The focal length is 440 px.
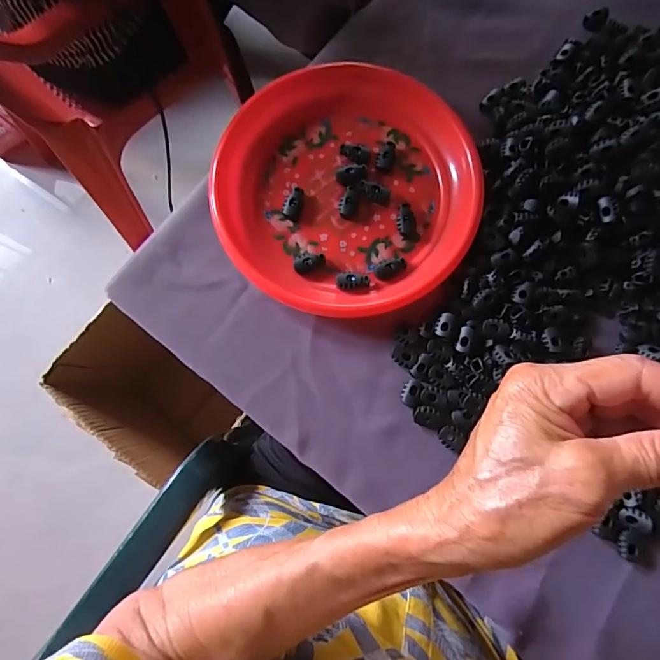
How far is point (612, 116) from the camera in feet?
1.208

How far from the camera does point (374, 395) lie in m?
0.371

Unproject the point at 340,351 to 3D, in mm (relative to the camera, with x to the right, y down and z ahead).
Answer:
(9, 19, 379)

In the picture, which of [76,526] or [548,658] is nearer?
[548,658]

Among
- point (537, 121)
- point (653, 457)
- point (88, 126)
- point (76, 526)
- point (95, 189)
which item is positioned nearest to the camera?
point (653, 457)

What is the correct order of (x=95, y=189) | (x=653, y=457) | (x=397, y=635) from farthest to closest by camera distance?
(x=95, y=189) → (x=397, y=635) → (x=653, y=457)

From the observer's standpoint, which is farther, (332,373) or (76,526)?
(76,526)

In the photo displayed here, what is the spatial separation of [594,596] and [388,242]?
32.9 centimetres

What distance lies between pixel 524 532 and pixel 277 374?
0.244 meters

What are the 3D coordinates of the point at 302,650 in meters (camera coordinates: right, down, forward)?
(-0.018, 0.209, 0.285)

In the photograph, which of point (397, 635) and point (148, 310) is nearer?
point (397, 635)

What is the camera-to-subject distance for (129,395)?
2.481 ft

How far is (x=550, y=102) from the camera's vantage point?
0.386m

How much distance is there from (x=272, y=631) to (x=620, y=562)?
0.282m

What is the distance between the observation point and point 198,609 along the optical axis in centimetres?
23.8

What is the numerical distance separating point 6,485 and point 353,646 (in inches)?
35.70

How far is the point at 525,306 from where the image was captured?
361 mm

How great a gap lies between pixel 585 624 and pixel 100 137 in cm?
83.5

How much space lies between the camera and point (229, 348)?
379 millimetres

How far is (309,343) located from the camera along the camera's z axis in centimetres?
37.9

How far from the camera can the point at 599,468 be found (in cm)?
15.5

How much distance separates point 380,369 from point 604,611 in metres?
0.253

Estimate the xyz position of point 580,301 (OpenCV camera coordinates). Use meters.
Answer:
(0.214, -0.025, 0.373)
